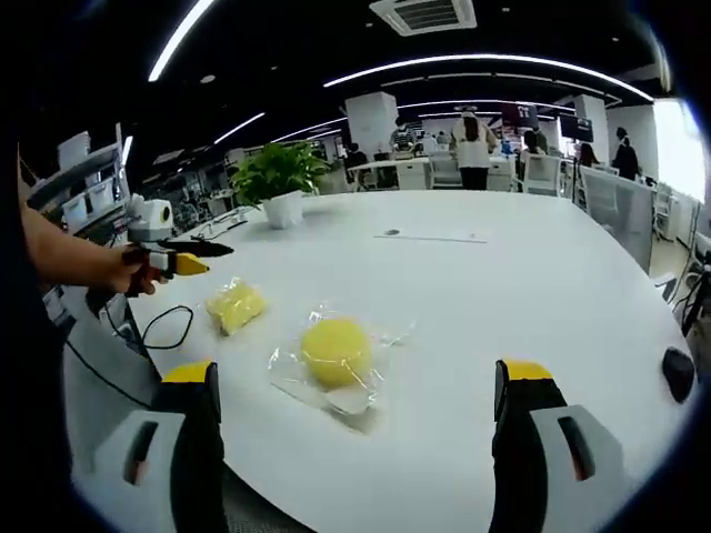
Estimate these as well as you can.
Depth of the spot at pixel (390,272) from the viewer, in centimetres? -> 44.2 cm
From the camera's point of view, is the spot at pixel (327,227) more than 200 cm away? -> no
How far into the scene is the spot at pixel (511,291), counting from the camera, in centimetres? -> 31.6 cm
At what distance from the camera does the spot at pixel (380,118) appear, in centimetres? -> 484.7 cm
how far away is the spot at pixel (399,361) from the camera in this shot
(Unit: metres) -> 0.256 m
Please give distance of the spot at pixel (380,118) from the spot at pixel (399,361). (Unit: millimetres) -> 5858 mm
